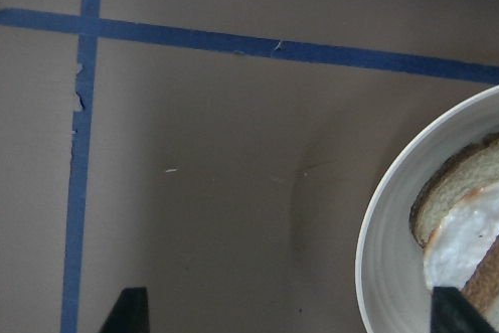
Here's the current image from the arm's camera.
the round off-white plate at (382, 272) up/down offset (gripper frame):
down by 30 mm
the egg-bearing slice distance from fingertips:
134 mm
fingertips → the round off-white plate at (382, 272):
116 mm
